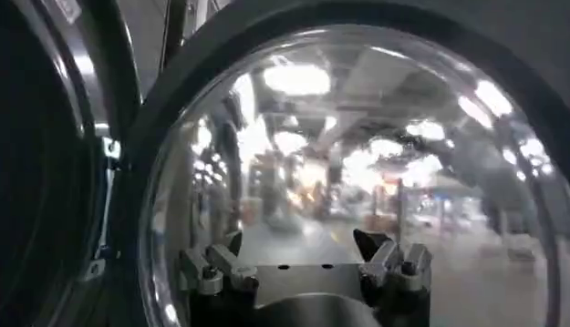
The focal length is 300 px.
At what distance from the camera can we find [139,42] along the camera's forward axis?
0.435 metres

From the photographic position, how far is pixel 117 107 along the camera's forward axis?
35.5 centimetres

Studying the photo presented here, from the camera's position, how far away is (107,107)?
1.137 ft

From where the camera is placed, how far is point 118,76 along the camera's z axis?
1.132ft

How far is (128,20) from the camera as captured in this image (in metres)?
0.407

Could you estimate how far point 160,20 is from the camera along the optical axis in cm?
50.3
